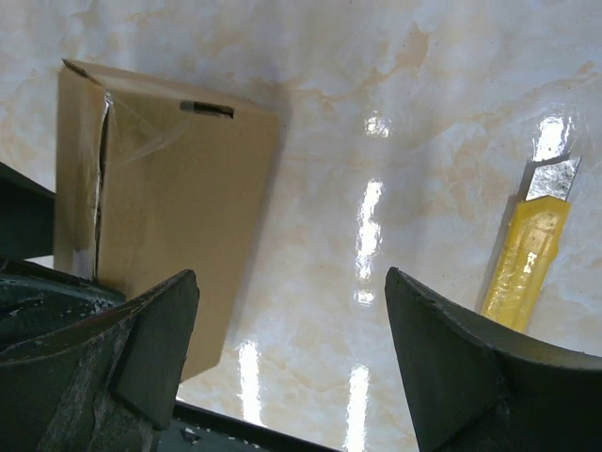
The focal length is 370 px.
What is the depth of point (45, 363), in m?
0.06
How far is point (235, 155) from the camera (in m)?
0.20
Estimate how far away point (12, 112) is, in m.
0.29
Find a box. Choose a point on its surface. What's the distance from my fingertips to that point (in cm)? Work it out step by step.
Where the fingertips would meet: at (291, 279), depth ~ 14.9 cm
Box: at (164, 162), depth ~ 16.5 cm
Ahead = object depth - fingertip depth = 16.5 - 14.9 = 1.6 cm
Right of the fingertips ~ -5.8 cm
Down from the fingertips ~ -5.0 cm
Straight-line distance = sqrt(ahead**2 + right**2 + down**2) = sqrt(1.6**2 + (-5.8)**2 + (-5.0)**2) = 7.8 cm
